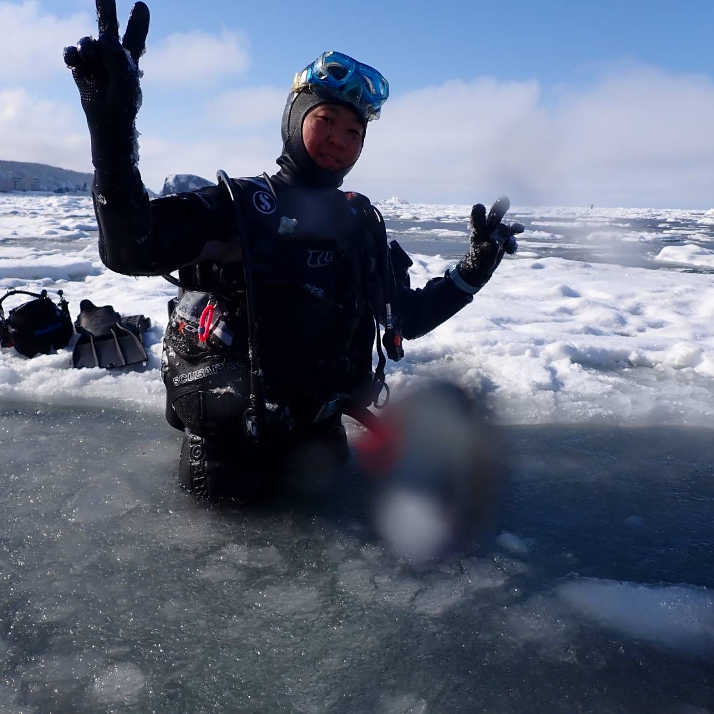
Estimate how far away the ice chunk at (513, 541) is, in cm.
195.3
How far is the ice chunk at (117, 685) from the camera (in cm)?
137.3
